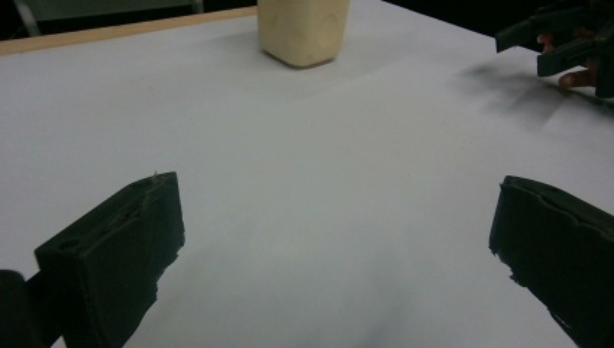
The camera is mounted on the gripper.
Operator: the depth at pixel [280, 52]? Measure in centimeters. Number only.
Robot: 35.5
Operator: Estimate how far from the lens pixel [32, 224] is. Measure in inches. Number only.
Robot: 6.9
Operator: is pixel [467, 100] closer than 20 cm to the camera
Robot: No
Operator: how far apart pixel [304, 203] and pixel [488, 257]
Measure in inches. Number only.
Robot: 4.7
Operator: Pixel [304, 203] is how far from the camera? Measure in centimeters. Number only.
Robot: 20.9
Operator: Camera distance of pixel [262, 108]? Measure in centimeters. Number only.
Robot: 29.1
